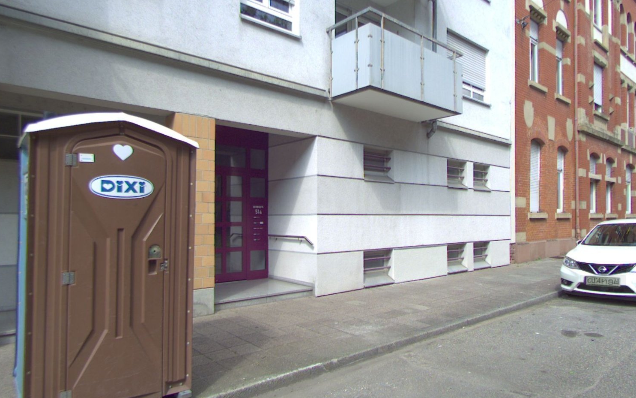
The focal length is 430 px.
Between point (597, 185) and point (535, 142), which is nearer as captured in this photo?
point (535, 142)

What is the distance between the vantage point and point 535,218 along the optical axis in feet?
44.5

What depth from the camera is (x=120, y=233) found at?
10.4ft

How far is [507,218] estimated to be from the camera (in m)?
12.4

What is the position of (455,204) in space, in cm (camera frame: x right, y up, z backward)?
(347, -14, -1061)

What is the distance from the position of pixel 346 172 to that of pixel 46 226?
582 cm

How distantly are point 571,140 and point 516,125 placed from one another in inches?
177

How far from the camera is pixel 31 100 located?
602cm

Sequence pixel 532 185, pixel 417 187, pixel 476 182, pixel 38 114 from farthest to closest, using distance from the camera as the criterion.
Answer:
1. pixel 532 185
2. pixel 476 182
3. pixel 417 187
4. pixel 38 114

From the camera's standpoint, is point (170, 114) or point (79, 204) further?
point (170, 114)

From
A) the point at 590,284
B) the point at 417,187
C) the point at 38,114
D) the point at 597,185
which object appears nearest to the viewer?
the point at 38,114

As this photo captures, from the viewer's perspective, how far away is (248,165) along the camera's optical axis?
9518 millimetres

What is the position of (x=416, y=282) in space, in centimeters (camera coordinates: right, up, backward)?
(210, -171, -900)

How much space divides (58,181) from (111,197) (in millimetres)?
346

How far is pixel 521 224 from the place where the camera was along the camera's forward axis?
508 inches

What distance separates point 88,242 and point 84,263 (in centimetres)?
15

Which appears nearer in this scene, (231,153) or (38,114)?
(38,114)

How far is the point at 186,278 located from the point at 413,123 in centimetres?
600

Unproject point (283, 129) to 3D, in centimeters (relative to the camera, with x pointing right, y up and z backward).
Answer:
(-59, 114, -730)

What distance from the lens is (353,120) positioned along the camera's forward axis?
27.2 feet

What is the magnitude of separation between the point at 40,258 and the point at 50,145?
2.42ft

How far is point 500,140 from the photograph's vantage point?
481 inches

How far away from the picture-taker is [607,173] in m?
17.9
